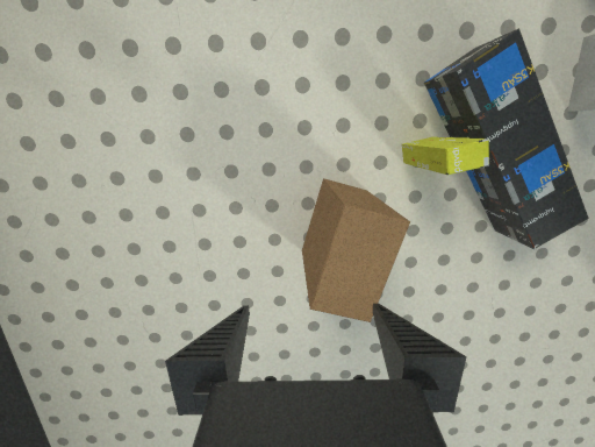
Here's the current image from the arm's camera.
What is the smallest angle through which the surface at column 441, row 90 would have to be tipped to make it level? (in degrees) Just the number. 90
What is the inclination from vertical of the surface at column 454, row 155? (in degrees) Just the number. 90
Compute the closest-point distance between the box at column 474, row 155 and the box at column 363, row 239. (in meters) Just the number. 0.042
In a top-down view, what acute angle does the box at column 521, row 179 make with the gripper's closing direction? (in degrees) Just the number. 58
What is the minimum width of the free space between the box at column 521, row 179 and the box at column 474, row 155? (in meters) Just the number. 0.014
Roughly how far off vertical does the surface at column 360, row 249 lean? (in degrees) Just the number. 90
